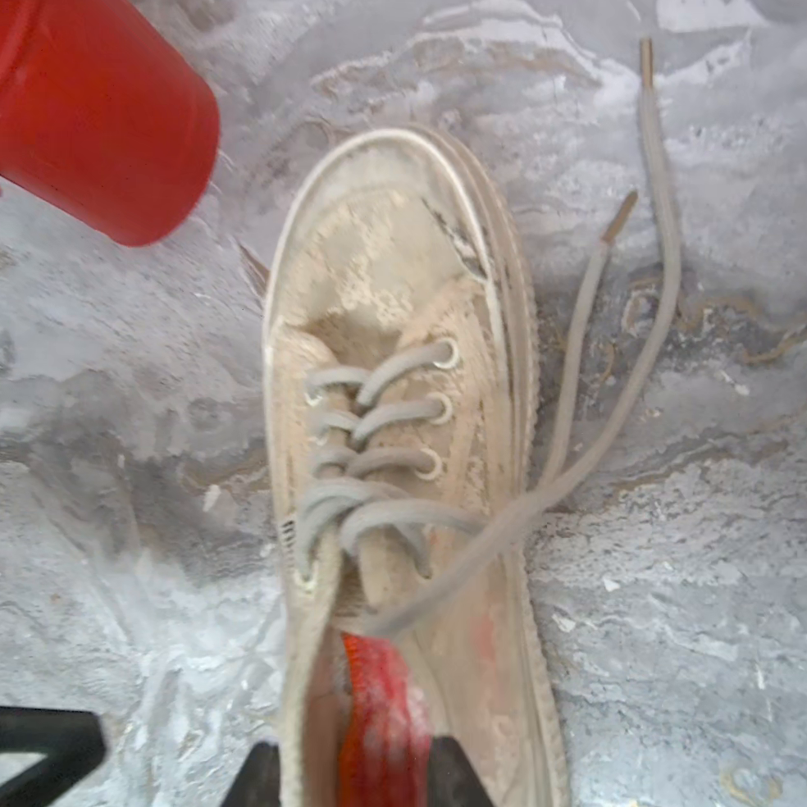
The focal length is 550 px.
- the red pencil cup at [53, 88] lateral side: left
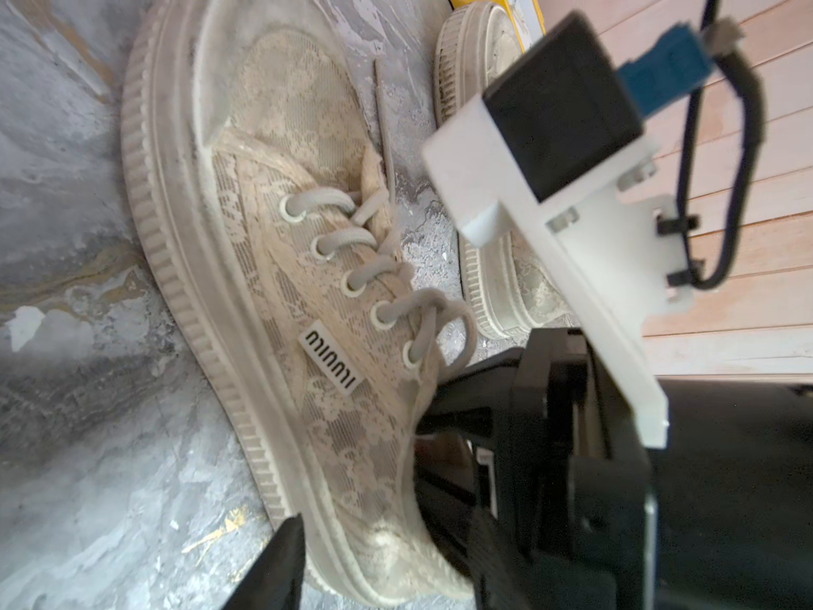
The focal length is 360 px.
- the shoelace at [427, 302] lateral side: right
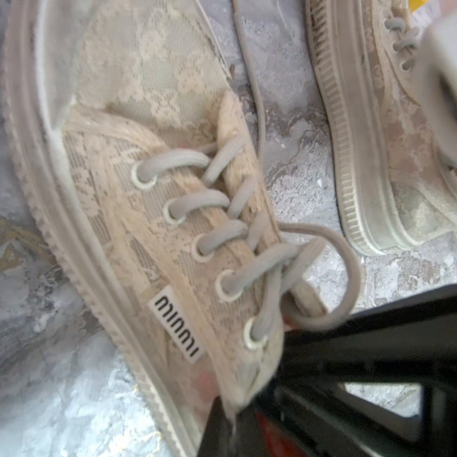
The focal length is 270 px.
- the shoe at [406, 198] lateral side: right
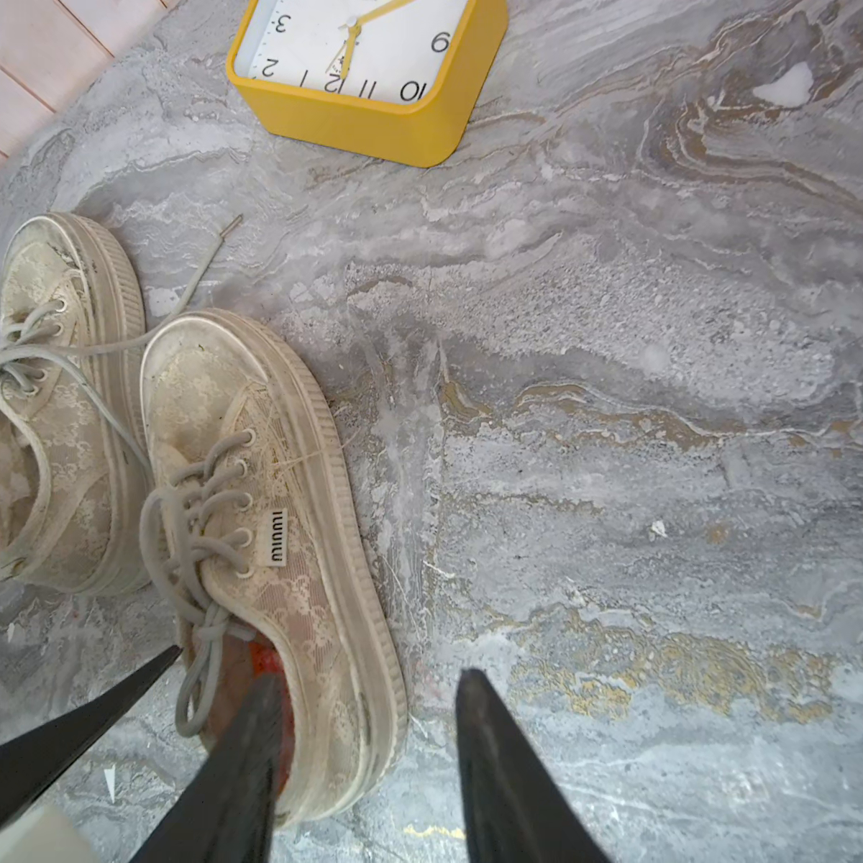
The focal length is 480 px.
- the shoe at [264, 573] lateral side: left
